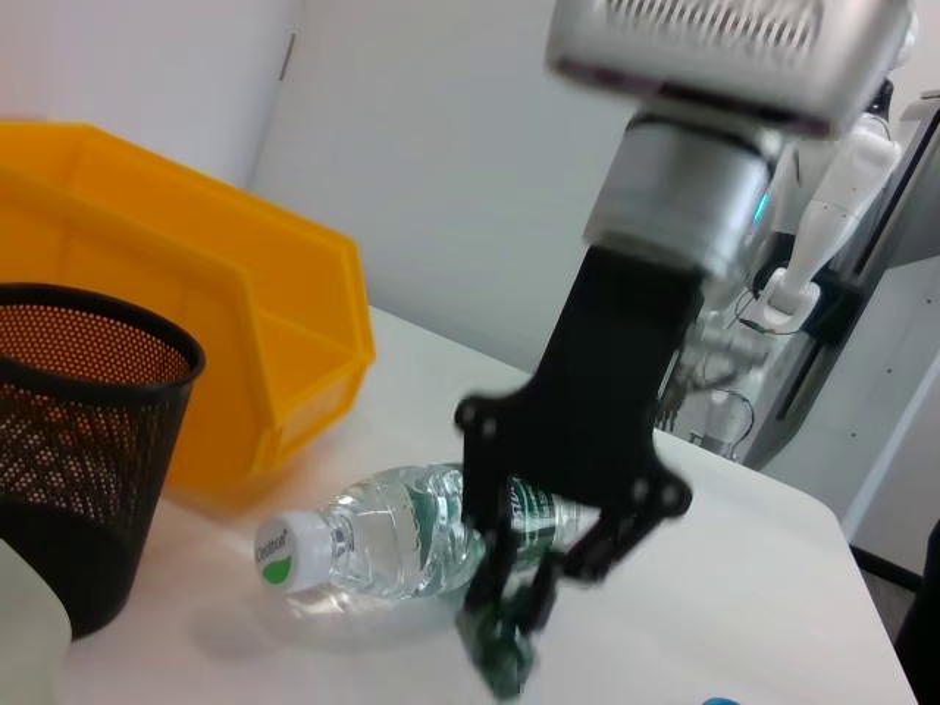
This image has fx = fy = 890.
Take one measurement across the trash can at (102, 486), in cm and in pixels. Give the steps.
Physical size ≈ 12.4 cm
Opposite edges: (102, 295), (102, 626)
Size in the image = 626 − 295 = 331 px
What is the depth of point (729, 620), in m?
0.52
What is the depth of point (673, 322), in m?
0.29
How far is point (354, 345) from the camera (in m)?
0.52
